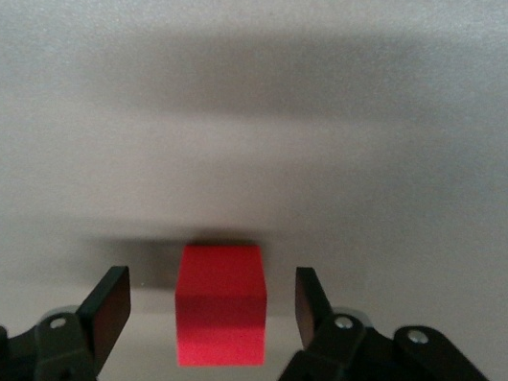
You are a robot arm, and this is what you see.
Give the depth of the red cube relative to the camera. Give it in cm. Reply in plain English.
Close to 13.4 cm.
Sanity check: how long is the red cube really, in cm? Reply in plain English.
My estimate is 4.6 cm.
will need to grip the red cube, how wide is it
Give it in cm. Reply in plain English.
The red cube: about 3.3 cm.
